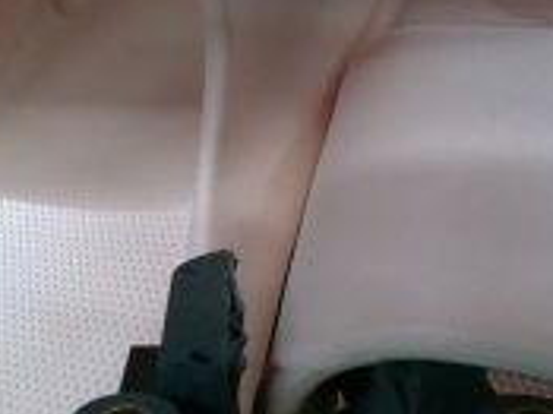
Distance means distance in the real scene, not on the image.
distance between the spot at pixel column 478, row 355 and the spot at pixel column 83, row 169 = 11 cm
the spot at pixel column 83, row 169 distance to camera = 17 cm
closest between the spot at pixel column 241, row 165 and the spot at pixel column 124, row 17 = the spot at pixel column 241, row 165
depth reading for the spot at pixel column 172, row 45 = 18 cm
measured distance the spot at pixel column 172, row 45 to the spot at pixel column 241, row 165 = 6 cm
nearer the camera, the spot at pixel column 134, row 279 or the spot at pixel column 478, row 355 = the spot at pixel column 478, row 355
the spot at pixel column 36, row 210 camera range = 16 cm
